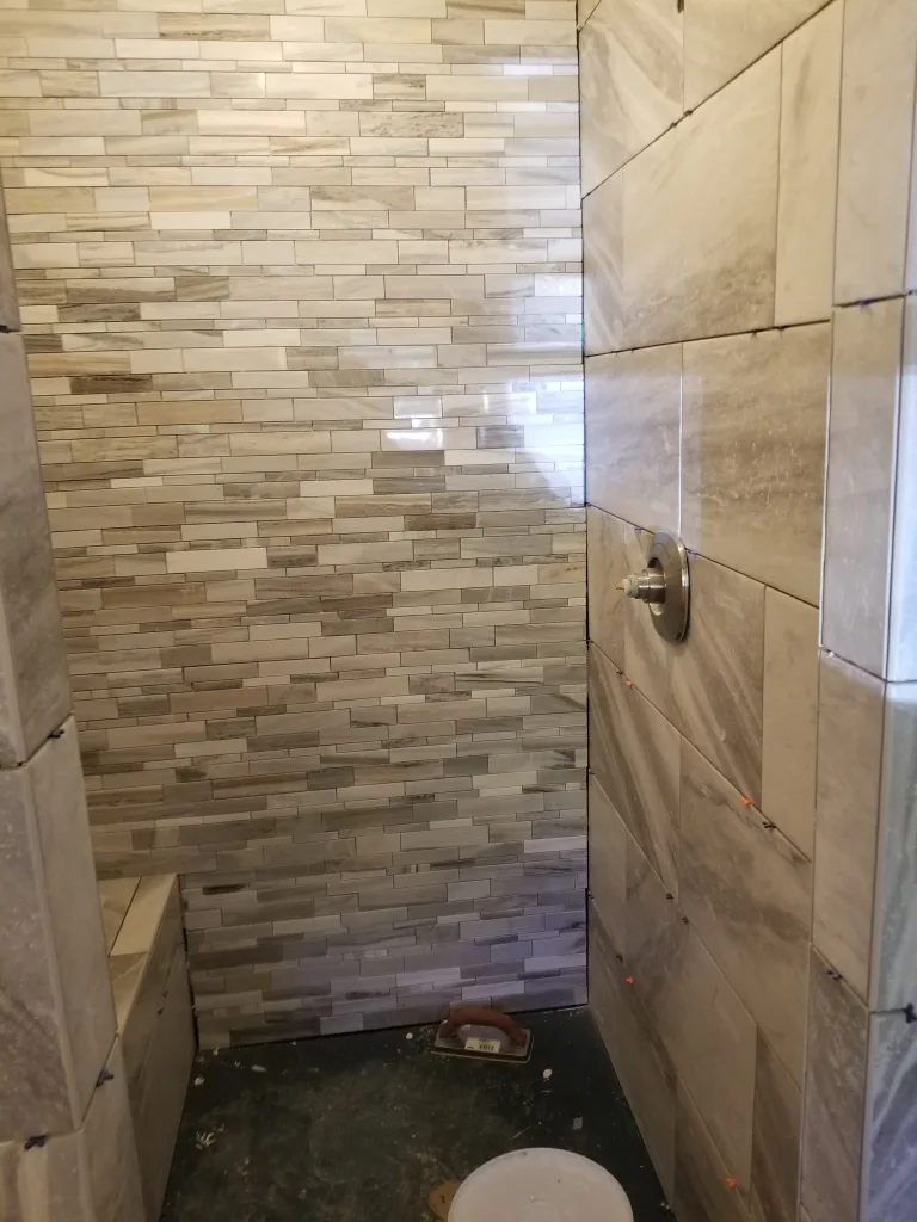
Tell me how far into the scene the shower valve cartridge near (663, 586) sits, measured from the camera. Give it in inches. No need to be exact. Roughly 73 inches.
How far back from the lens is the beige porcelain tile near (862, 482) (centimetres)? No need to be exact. Roughly 126 centimetres.
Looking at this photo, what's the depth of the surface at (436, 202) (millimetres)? Roughly 2211 millimetres.
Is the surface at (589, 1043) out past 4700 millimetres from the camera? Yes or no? No.
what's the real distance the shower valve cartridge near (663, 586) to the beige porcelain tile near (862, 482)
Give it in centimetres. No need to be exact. Roughly 61 centimetres.
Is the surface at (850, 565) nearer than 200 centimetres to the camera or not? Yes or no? Yes.
